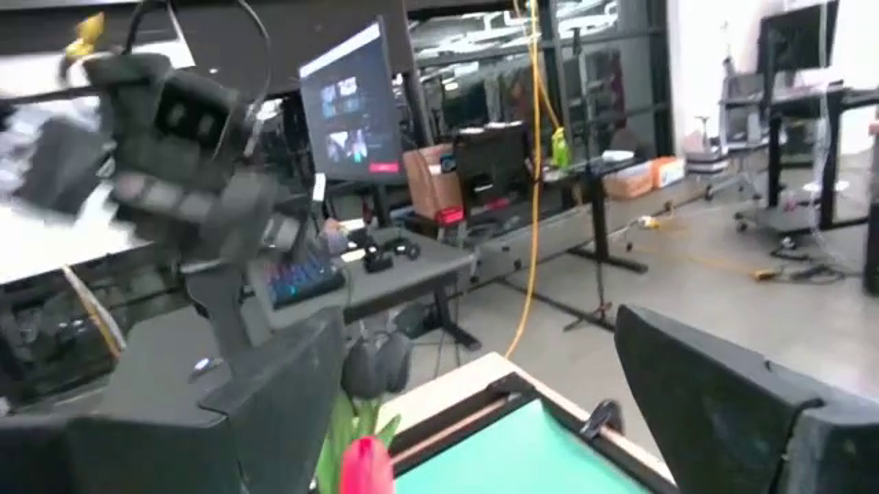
How far left or right should I steer the arm to line up with the green leaf at (389, 426) (m)? Leave out the unit. Count left as positive.
0.059
Would a 0.09 meters advance of the TCP along its approach vector fall short of the green leaf at (389, 426)?
yes
As seen by the hand camera, should the hand move up or down to line up on the green leaf at (389, 426)?
down
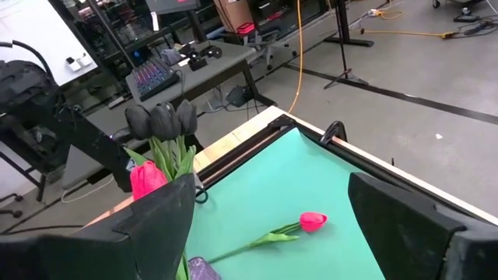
How far left or right should I steer the arm to line up with the stem at (237, 251) (m)? Leave out the unit. Count left as positive.
0.041
Would a 0.52 meters advance of the TCP along its approach vector fall short of the stem at (237, 251)?
no
As seen by the hand camera, should the hand move up or down to line up on the stem at (237, 251)?
down
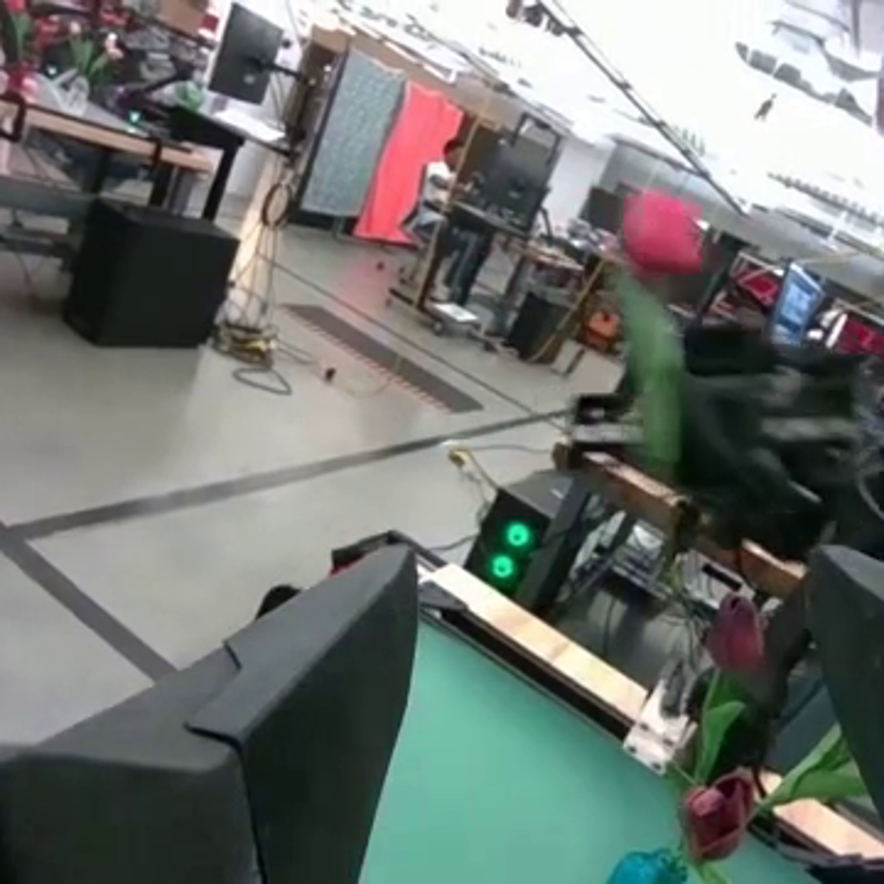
How far left or right should I steer the arm to line up with the red-headed artificial tulip at (718, 806) (m)? Leave out the unit. Count left as positive.
-0.071
Would a 0.1 meters advance of the TCP along its approach vector fall short of the red-headed artificial tulip at (718, 806)?
yes
As seen by the hand camera, should the hand move up or down to line up on the red-headed artificial tulip at (718, 806)?
down
